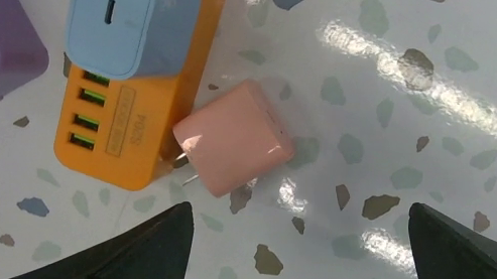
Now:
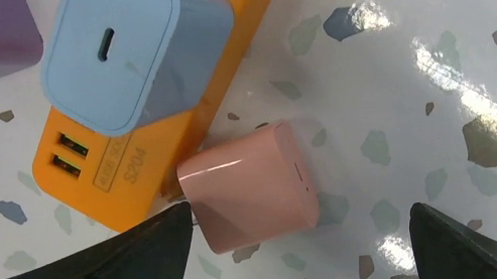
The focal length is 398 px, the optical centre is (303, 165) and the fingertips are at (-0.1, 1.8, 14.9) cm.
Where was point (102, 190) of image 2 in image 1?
[113, 156]
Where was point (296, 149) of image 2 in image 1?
[268, 102]
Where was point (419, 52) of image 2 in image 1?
[351, 8]
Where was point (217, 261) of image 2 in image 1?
[218, 215]
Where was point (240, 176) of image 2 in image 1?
[225, 127]
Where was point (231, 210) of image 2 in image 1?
[222, 156]
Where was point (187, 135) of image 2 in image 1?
[176, 102]
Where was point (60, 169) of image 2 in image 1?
[77, 146]
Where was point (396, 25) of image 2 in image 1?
out of view
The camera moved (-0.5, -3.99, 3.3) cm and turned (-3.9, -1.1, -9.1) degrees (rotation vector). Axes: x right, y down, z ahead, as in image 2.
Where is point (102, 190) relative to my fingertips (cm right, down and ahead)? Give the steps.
In image 1: (113, 156)
Lens distortion: small
With the camera's turn undone = (113, 156) rotated by (3.9, 1.1, 9.1) degrees = (127, 100)
Disparity in y = 100 - 190 = -90 px
Pixels from centre = 100 - 165 = -65 px
Depth = (focal length × move down - pixels from centre × move ahead) / disparity = (398 × (-3.99) - (-65) × 3.3) / (-90) = (-1588.02 - (-214.5)) / (-90) = -1373.52 / (-90) = 15.3 cm
Right of the camera = (x - centre x) × depth / focal length = (102 - 303) × 15.3 / 398 = -7.7 cm
Down from the camera = (y - centre y) × depth / focal length = (190 - 165) × 15.3 / 398 = 1.0 cm
Offset = (right, down, depth) - fingertips = (-7.7, 1.0, 15.3) - (-0.1, 1.8, 14.9) = (-7.6, -0.8, 0.4) cm
Between the fingers? no
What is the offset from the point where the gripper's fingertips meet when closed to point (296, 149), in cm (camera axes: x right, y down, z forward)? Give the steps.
In image 1: (268, 102)
Lens distortion: small
With the camera's turn undone = (268, 102) rotated by (3.9, 1.1, 9.1) degrees = (288, 70)
Disparity in y = 70 - 149 = -79 px
Pixels from centre = 70 - 165 = -95 px
Depth = (focal length × move down - pixels from centre × move ahead) / disparity = (398 × (-3.99) - (-95) × 3.3) / (-79) = (-1588.02 - (-313.5)) / (-79) = -1274.52 / (-79) = 16.1 cm
Right of the camera = (x - centre x) × depth / focal length = (296 - 303) × 16.1 / 398 = -0.3 cm
Down from the camera = (y - centre y) × depth / focal length = (149 - 165) × 16.1 / 398 = -0.6 cm
Offset = (right, down, depth) - fingertips = (-0.3, -0.6, 16.1) - (-0.1, 1.8, 14.9) = (-0.2, -2.4, 1.2) cm
Between the fingers? no
